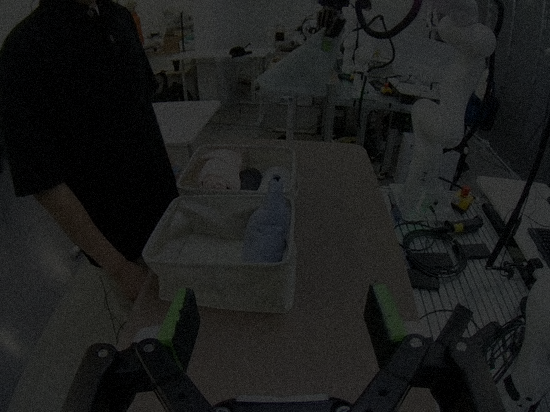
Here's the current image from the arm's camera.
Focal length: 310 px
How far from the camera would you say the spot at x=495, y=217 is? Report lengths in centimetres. 100.7
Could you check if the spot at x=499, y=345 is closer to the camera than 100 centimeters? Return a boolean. True
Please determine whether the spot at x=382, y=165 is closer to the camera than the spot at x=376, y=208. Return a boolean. False
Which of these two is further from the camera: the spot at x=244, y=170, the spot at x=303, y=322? spot at x=244, y=170
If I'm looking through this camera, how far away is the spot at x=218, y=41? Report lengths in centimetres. 350.0
